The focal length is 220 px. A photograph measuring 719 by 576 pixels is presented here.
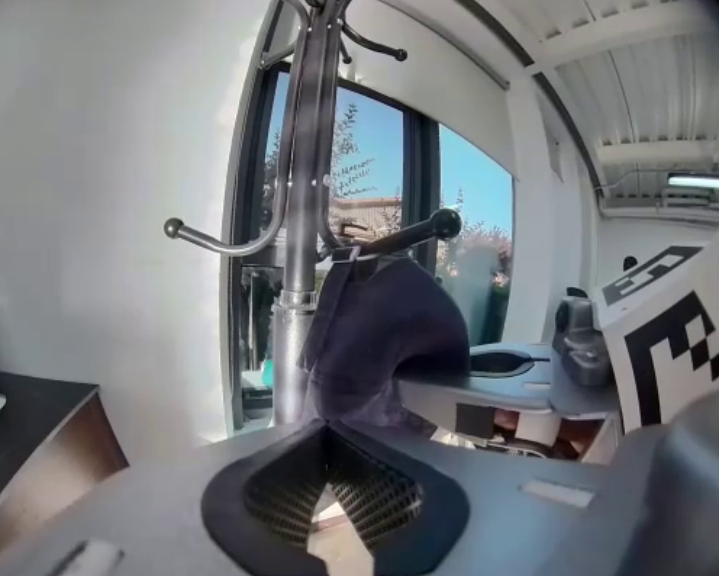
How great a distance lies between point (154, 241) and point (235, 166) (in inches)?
9.07

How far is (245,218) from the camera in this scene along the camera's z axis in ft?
1.951

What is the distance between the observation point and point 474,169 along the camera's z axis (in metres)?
1.074

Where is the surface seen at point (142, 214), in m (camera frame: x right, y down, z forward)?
(-0.399, -0.158, 0.289)

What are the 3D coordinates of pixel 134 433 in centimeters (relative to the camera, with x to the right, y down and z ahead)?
(-50.8, 32.4, 27.0)

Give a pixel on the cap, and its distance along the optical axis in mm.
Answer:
(386,332), 130 mm

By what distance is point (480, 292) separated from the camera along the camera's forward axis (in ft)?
4.019

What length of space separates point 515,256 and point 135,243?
5.599 feet

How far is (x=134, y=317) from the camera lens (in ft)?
0.943

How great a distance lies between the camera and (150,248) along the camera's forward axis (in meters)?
0.302

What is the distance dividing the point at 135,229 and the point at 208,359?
0.301 meters

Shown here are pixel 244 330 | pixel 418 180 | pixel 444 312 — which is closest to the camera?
pixel 444 312

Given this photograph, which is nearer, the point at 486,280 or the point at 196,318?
the point at 196,318

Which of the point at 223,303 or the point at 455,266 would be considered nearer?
the point at 223,303

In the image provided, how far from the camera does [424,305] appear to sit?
0.439 feet

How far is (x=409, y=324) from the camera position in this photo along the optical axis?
0.132 meters

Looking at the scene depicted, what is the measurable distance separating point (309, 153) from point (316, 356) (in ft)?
0.608

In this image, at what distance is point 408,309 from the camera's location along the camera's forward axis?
13.1cm
